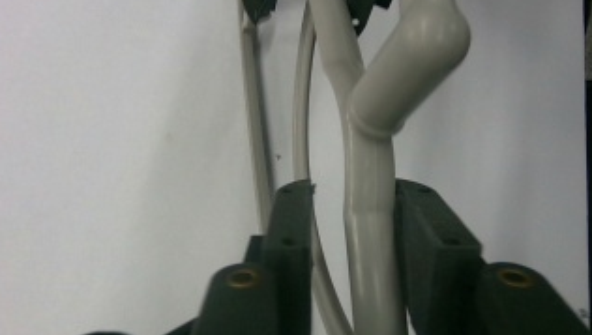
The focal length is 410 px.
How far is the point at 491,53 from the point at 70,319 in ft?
0.742

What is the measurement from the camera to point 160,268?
183mm

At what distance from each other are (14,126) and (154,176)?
0.101m

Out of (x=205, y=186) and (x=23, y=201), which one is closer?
(x=205, y=186)

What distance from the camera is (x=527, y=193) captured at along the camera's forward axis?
0.515 feet

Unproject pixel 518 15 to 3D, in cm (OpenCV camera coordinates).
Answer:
(10.5, -7.2, 18.8)

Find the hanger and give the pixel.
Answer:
(364, 233)

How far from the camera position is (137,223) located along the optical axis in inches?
7.64

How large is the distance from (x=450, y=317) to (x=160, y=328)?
0.449 ft

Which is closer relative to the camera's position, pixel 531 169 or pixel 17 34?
pixel 531 169

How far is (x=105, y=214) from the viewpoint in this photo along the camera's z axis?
200mm

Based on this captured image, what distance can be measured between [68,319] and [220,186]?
0.090 meters

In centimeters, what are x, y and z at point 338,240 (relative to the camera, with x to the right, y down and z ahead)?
(1.8, 3.1, 16.9)

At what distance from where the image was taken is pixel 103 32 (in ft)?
0.816

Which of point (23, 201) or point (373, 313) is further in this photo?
point (23, 201)

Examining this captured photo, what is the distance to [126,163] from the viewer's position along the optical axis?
20.9 centimetres

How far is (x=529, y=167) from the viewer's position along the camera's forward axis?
16.1cm

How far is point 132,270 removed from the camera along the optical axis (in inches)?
7.31
